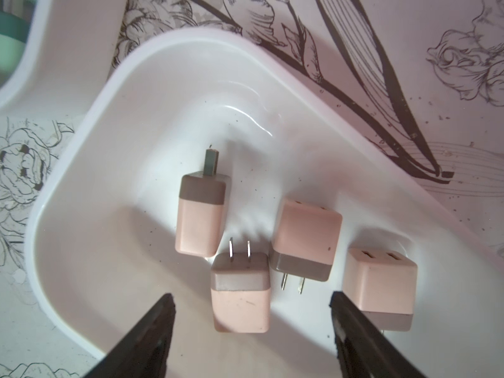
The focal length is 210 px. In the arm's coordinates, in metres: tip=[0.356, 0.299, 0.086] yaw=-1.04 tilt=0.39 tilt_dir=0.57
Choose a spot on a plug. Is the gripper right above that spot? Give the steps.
Plug: at (240, 274)
Where the gripper would land: (256, 248)
Offset right in the image ≈ -0.011 m
Offset up in the image ≈ -0.009 m
Image right, in the arm's axes = (cos(yaw), sin(yaw)) = (cos(-1.04), sin(-1.04)) = (0.506, -0.862)
Image up, in the arm's axes = (-sin(yaw), cos(yaw)) = (0.862, 0.506)
Move = offset right × image right + offset up × image up = -0.011 × (0.506, -0.862) + (-0.009) × (0.862, 0.506) = (-0.013, 0.005) m
New position = tip + move = (0.356, 0.299) + (-0.013, 0.005) = (0.343, 0.304) m
Distance to move = √((-0.013)² + 0.005²) = 0.014 m
Lined up (within 0.02 m)? 0.014 < 0.02, so yes
